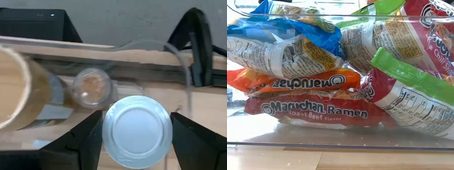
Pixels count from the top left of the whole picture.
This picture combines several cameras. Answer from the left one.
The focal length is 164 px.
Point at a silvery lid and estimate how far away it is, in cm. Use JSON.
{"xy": [136, 131], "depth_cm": 9.9}
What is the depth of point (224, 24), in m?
1.194
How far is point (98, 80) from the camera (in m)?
0.159
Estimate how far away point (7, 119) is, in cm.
10.1
